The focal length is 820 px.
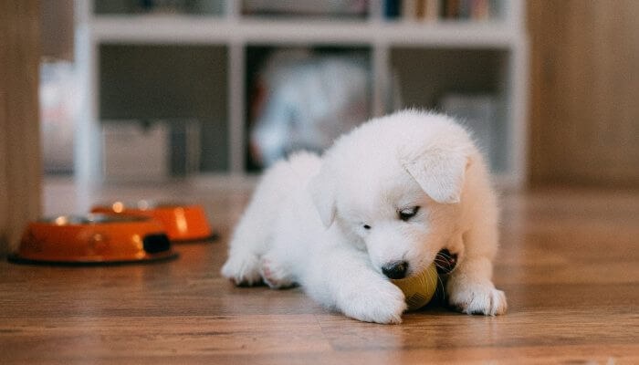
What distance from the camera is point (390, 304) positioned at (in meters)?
1.34

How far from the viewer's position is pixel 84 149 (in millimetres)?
4898

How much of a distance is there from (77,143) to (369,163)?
451 centimetres

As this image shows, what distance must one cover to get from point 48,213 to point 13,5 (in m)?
1.16

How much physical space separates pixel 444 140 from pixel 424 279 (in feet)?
0.82

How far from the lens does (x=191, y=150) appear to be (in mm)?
5000

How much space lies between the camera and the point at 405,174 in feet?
4.55

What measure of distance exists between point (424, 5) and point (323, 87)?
80 centimetres

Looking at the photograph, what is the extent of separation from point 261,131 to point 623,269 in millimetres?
3246

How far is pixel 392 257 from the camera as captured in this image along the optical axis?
1337 millimetres

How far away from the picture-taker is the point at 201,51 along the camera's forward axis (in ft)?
17.5

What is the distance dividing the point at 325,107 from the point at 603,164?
2093 millimetres

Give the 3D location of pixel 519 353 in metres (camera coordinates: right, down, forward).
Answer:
(0.29, 0.24, 1.17)

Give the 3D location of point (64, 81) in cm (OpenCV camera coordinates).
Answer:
(-190, -75, 612)

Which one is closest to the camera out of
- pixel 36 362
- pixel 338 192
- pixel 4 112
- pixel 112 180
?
pixel 36 362

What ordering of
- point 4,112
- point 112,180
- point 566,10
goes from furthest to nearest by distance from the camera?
point 566,10, point 112,180, point 4,112

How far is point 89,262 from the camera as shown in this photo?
78.7 inches

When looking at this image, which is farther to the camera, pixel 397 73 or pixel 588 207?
pixel 397 73

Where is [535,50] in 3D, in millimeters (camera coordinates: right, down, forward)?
(1572, -960, 5973)

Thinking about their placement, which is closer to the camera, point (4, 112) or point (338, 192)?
point (338, 192)

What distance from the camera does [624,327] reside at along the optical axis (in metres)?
1.36

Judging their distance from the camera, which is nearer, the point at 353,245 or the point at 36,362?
the point at 36,362

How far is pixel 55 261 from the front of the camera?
6.56ft
